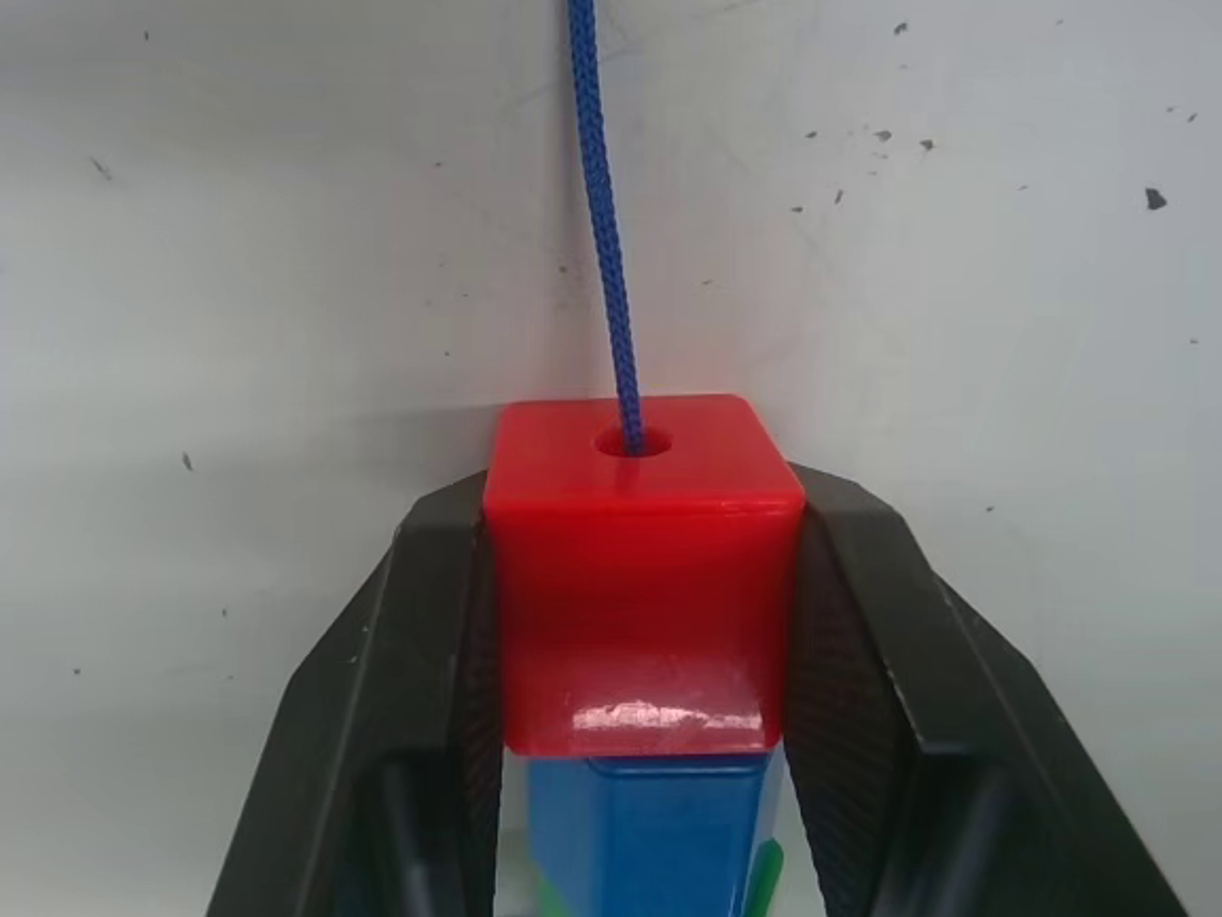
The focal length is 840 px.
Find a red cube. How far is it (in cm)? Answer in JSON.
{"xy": [647, 566], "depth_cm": 7.8}
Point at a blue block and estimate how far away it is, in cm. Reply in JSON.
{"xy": [647, 841], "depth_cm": 9.4}
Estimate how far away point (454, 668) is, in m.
0.063
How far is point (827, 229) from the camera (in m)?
0.089
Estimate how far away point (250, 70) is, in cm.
8.1
